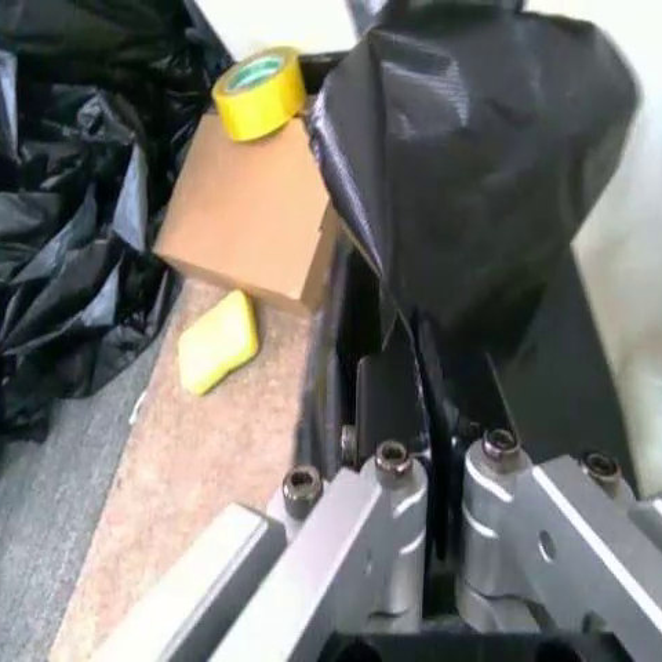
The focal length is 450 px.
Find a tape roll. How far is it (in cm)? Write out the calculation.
Location: (258, 95)
Edges: (220, 115), (300, 75)
Span in pixels = sqrt((300 - 220)**2 + (115 - 75)**2) = 89 px
Actual span ~ 11.4 cm
Distance = focal length * actual span / span in pixels = 450 * 11.4 / 89 = 57.6 cm
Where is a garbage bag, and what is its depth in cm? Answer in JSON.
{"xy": [69, 104], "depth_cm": 58.7}
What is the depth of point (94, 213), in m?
0.639
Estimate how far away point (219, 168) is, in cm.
62.8
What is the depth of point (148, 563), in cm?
55.7
